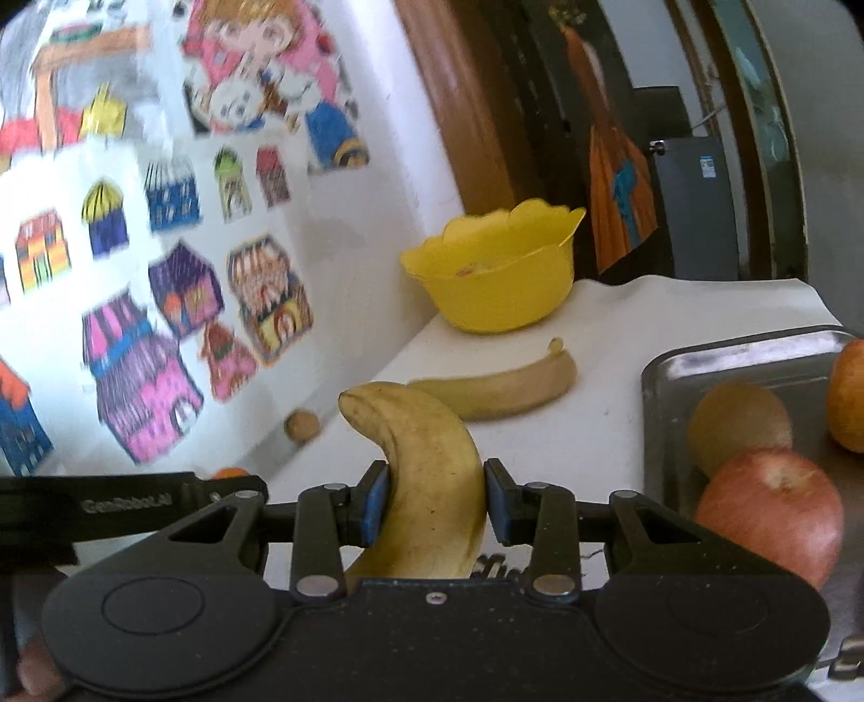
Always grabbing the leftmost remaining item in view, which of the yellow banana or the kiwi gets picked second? the kiwi
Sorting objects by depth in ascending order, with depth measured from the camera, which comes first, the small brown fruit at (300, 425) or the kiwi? the kiwi
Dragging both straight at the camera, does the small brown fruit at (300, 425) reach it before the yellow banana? no
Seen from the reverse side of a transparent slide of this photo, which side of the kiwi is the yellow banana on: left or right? right
